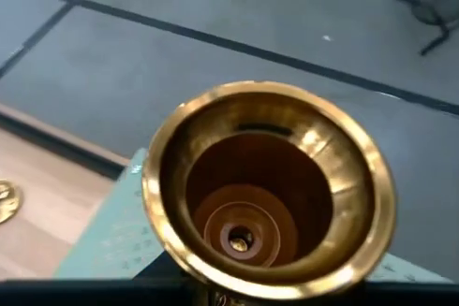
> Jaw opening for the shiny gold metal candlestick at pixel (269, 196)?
5.2 centimeters
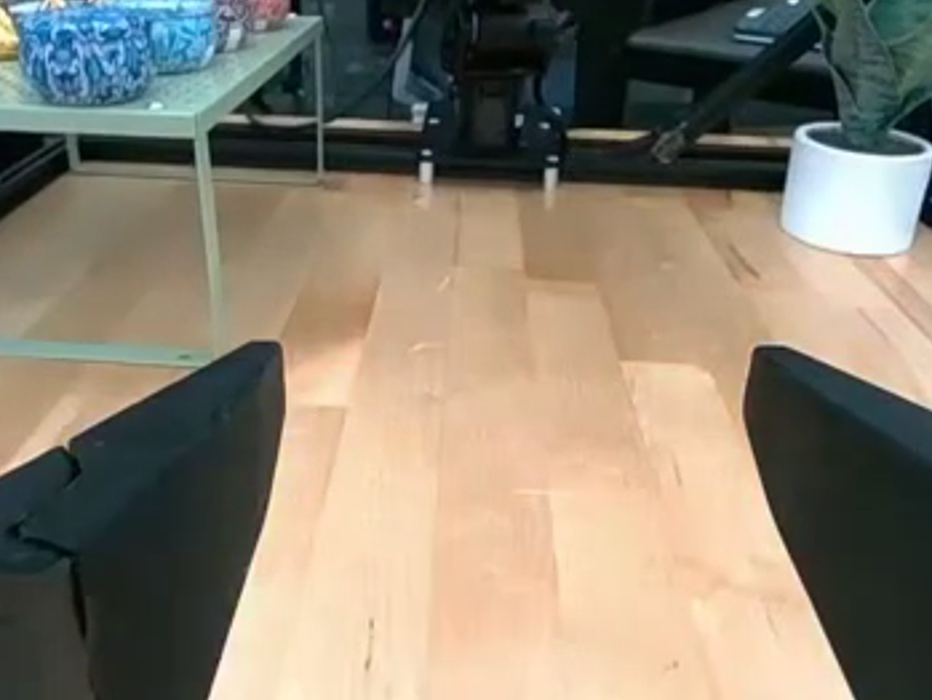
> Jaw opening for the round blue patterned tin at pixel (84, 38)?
5.8 centimeters
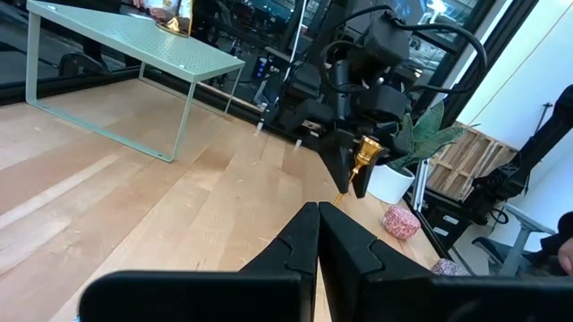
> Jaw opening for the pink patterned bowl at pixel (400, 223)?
5.8 centimeters
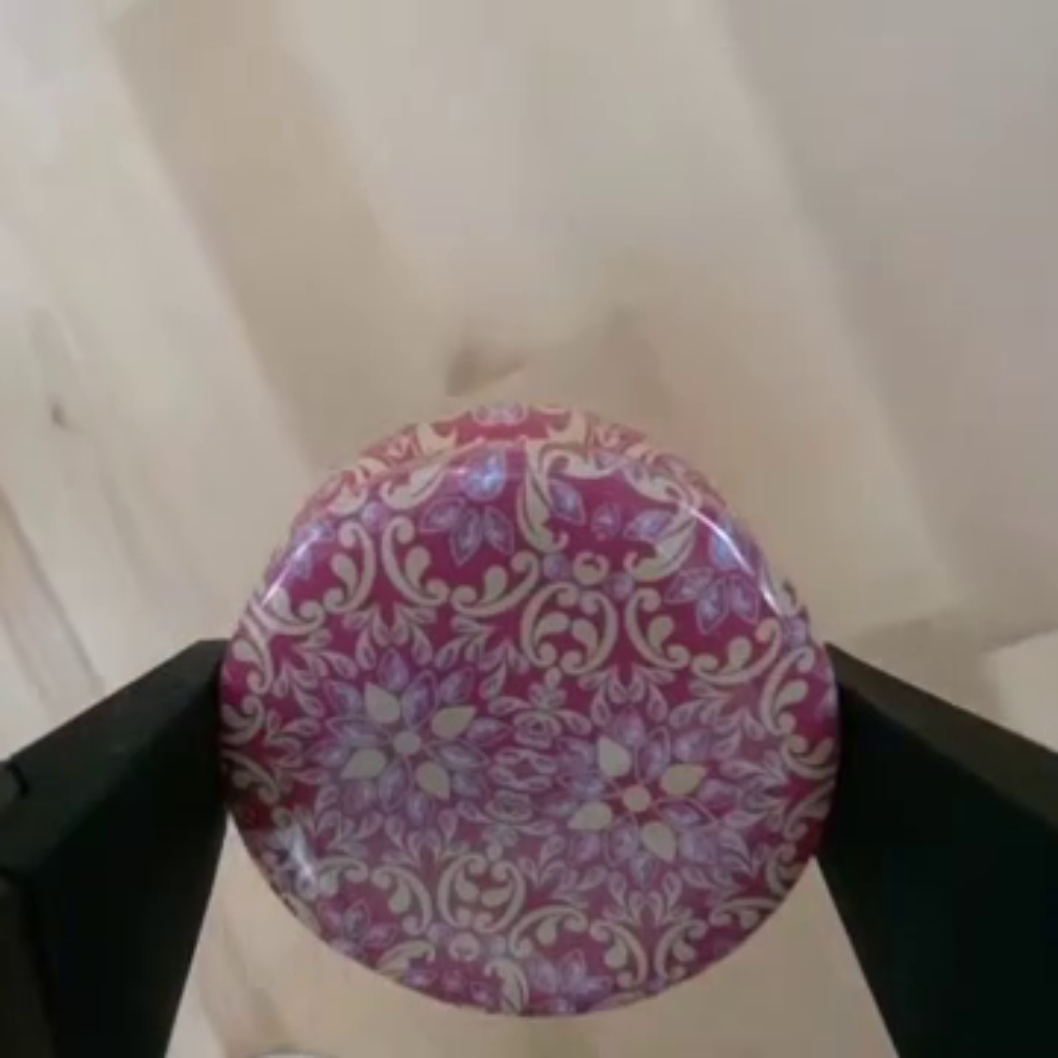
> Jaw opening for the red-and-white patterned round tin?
5.8 centimeters
